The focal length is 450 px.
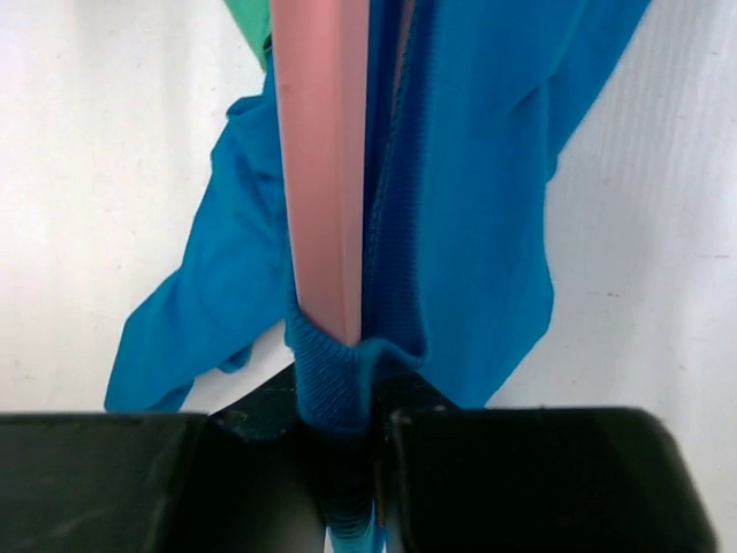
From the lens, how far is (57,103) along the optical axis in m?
0.37

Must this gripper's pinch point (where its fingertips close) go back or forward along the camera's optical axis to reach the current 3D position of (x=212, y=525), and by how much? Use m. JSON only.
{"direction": "back", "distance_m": 0.113}

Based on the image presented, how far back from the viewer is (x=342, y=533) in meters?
0.09

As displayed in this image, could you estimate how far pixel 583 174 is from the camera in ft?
0.65

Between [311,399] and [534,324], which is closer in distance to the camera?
[311,399]

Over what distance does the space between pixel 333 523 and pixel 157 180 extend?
1.001 ft

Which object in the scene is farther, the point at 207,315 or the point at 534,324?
the point at 207,315

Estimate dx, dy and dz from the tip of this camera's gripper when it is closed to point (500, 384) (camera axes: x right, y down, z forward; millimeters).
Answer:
(69, 34, 72)

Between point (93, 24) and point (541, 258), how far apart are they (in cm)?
36.2

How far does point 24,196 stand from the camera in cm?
40.7

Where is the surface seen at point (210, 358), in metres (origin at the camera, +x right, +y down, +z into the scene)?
(-0.098, 0.046, 0.271)

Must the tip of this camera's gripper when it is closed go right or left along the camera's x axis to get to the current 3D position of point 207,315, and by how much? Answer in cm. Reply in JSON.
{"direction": "left", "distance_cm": 9.2}

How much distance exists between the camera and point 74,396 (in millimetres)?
412

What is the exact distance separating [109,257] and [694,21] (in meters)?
0.39

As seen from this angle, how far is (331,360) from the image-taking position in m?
0.08

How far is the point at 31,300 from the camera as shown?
424mm

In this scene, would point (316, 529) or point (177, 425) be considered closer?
point (177, 425)

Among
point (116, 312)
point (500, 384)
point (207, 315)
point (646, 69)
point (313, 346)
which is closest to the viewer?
point (313, 346)

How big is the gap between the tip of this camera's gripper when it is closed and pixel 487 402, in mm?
113

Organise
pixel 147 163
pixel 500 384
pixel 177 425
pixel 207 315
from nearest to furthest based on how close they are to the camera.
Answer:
pixel 177 425 < pixel 500 384 < pixel 207 315 < pixel 147 163

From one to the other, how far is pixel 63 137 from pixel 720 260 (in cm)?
45.3

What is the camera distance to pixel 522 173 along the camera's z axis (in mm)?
199

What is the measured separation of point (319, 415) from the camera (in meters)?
0.07

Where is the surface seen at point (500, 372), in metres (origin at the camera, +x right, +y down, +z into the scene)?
(0.062, 0.043, 0.218)

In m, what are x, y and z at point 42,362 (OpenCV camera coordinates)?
(-0.318, 0.076, 0.430)

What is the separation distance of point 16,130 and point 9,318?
0.606 feet

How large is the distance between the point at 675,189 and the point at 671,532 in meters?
0.20
